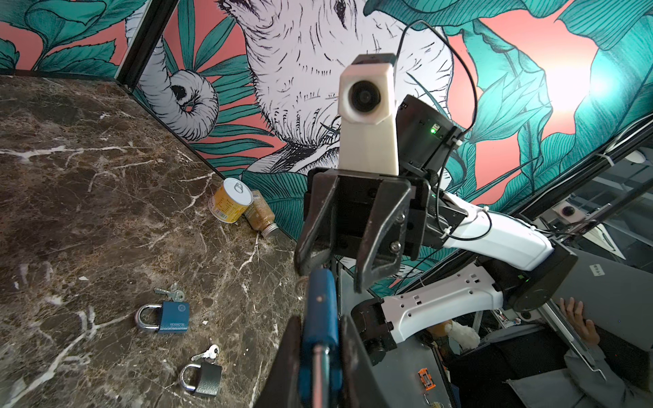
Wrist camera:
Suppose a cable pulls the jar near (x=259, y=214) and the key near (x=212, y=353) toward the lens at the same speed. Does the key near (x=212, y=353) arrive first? yes
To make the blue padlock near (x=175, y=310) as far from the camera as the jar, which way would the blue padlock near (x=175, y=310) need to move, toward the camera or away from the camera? away from the camera
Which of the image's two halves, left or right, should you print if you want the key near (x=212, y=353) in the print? left
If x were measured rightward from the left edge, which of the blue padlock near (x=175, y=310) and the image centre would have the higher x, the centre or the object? the centre
